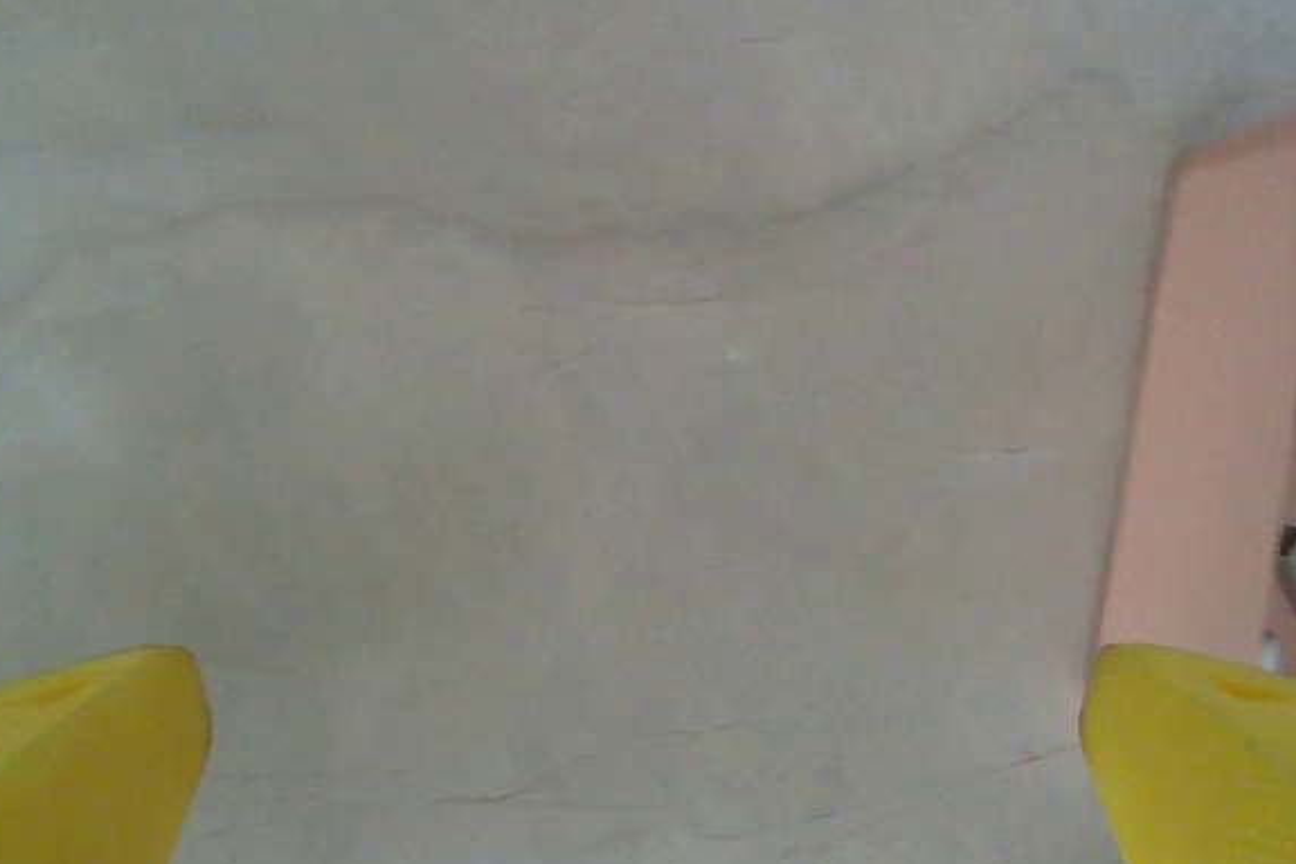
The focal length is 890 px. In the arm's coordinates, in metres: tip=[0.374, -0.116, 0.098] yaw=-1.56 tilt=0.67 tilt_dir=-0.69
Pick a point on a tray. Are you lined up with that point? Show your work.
Tray: at (1225, 426)
Where the gripper would land if lowered straight down: (450, 565)
Error right in the picture ~ 0.181 m
Error up in the picture ~ 0.022 m
Picture right, in the arm's axes = (cos(yaw), sin(yaw)) = (cos(-1.56), sin(-1.56)) = (0.011, -1.000)
Picture up, in the arm's axes = (-sin(yaw), cos(yaw)) = (1.000, 0.011)
Move = error right * picture right + error up * picture up = 0.181 * (0.011, -1.000) + 0.022 * (1.000, 0.011) = (0.024, -0.181) m
New position = tip + move = (0.374, -0.116) + (0.024, -0.181) = (0.398, -0.297) m
Length of the move = sqrt(0.024**2 + (-0.181)**2) = 0.183 m
Lined up (within 0.02 m)? 0.183 >= 0.02, so no
